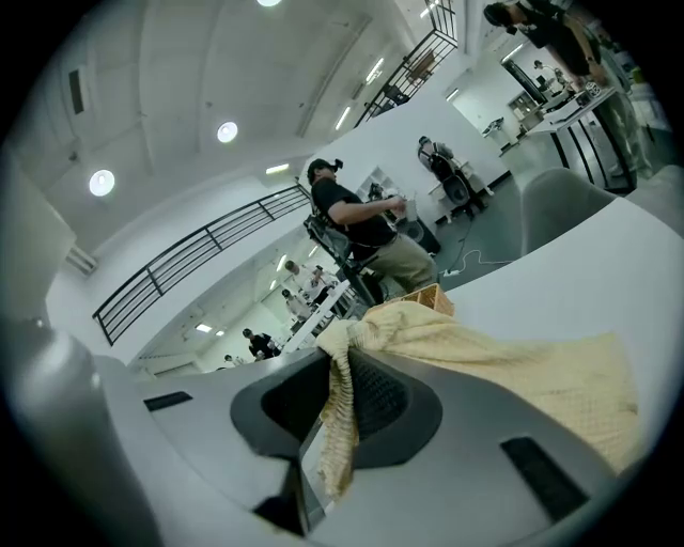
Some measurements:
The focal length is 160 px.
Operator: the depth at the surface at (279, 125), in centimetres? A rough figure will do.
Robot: The surface at (279, 125) is at a depth of 452 centimetres.
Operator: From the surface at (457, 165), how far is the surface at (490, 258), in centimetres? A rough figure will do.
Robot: Taking depth into account, the surface at (457, 165) and the surface at (490, 258) are 218 centimetres apart.
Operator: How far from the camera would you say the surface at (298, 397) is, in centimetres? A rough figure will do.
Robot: Seen from the camera, the surface at (298, 397) lies at a depth of 7 centimetres.
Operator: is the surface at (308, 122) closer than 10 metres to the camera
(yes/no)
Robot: yes
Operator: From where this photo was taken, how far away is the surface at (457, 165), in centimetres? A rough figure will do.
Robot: Relative to the camera, the surface at (457, 165) sits at a depth of 235 centimetres.
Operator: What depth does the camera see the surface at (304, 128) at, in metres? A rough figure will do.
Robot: The surface at (304, 128) has a depth from the camera of 5.40 metres.
